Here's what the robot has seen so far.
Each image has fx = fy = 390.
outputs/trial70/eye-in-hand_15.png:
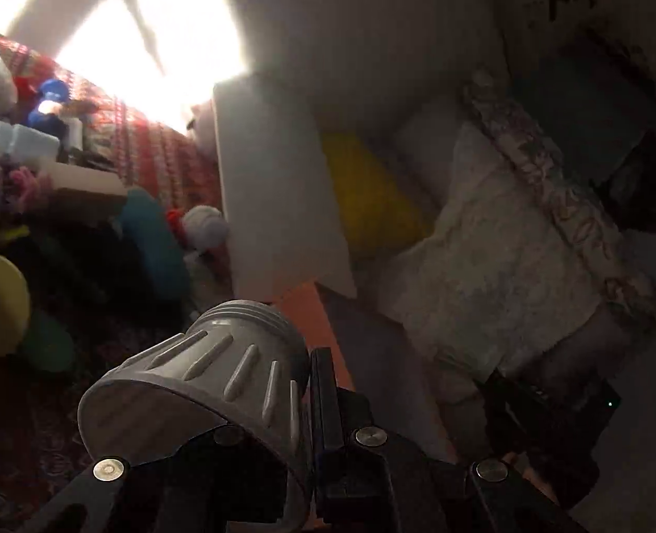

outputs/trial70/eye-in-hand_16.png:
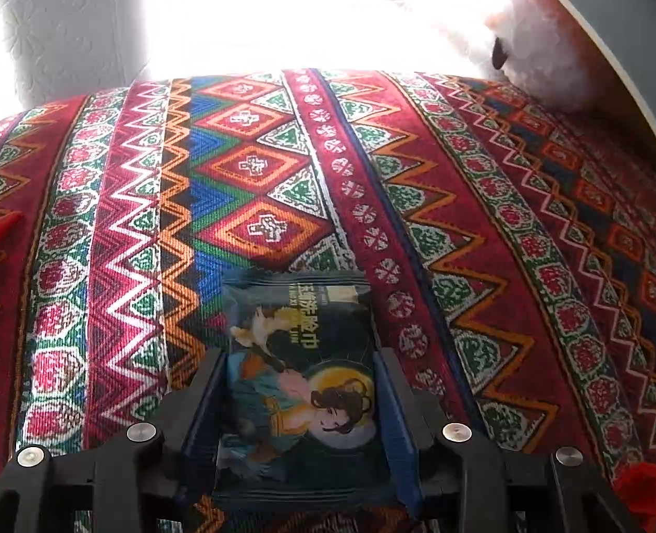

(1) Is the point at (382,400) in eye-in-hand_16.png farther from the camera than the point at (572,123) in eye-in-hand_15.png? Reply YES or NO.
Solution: NO
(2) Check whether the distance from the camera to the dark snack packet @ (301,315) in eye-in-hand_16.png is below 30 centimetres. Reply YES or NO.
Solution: YES
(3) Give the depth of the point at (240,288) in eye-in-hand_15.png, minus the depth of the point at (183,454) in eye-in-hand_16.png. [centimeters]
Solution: 49.5
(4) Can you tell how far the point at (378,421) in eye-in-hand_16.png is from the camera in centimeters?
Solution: 9.8
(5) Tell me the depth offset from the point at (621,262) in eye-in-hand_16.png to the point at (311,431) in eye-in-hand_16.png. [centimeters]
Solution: -10.2
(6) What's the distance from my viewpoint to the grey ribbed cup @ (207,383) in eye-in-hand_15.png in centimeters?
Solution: 7.5
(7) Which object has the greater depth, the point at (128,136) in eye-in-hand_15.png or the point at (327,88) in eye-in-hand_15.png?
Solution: point at (327,88) in eye-in-hand_15.png
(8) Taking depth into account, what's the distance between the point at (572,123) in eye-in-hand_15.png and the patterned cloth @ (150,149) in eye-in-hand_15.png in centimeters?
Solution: 122.0
